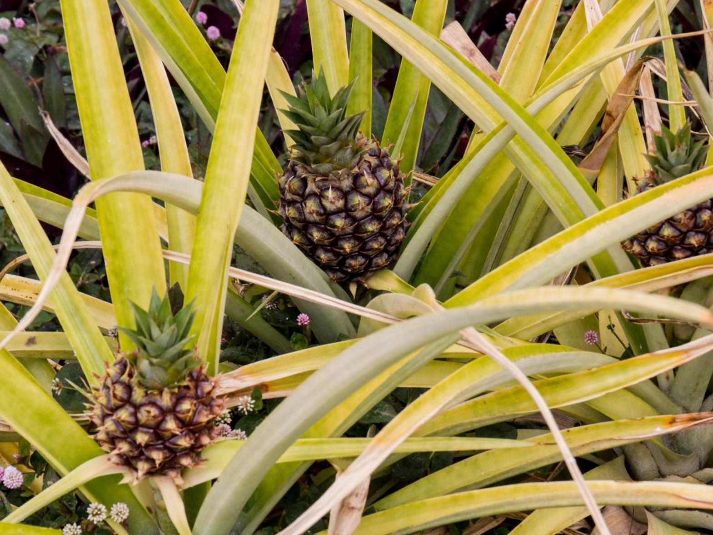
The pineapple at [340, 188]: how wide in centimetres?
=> 11.2 cm.
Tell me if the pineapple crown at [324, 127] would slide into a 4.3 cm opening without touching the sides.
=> Nope.
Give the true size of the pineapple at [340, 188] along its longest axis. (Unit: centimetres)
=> 17.9 cm.
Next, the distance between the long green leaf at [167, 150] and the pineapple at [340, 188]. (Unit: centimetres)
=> 17.4 cm.
